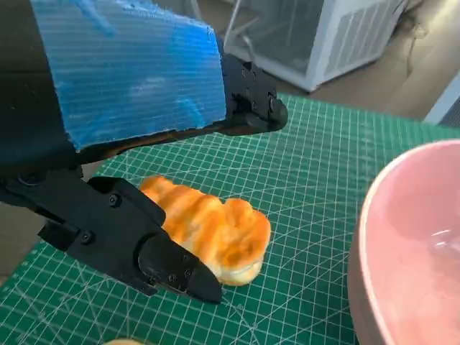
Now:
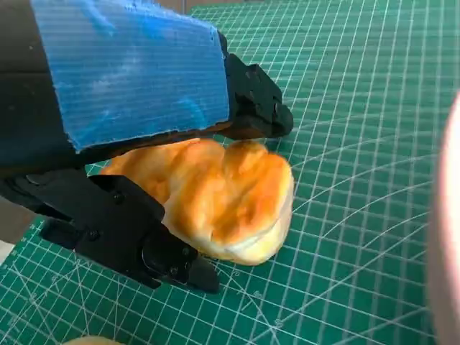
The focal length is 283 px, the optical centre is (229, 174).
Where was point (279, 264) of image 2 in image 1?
[254, 285]
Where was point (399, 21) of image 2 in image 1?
[326, 124]
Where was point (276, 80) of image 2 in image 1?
[246, 151]
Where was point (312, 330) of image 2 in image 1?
[277, 328]
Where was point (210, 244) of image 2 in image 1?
[220, 268]
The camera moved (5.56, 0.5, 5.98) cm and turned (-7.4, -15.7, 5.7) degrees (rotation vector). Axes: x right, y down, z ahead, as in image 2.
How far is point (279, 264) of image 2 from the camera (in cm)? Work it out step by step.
In image 1: (254, 285)
Lens distortion: small
With the camera's turn undone = (254, 285) rotated by (7.4, 15.7, -5.7) degrees = (343, 244)
Disparity in x = 343 − 279 = 64 px
Pixels from centre = 343 − 229 = 114 px
Depth = (focal length × move right − pixels from centre × move ahead) / disparity = (283 × 5.56 − 114 × 5.98) / 64 = (1573.48 − 681.72) / 64 = 891.76 / 64 = 13.9 cm
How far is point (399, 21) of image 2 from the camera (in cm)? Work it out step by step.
In image 1: (326, 124)
Lens distortion: small
With the camera's turn undone = (326, 124) rotated by (7.4, 15.7, -5.7) degrees = (421, 59)
Disparity in y = 59 − 21 = 38 px
Pixels from centre = 59 − 174 = -115 px
Depth = (focal length × move down − pixels from centre × move ahead) / disparity = (283 × 0.5 − (-115) × 5.98) / 38 = (141.5 − (-687.7)) / 38 = 829.2 / 38 = 21.8 cm
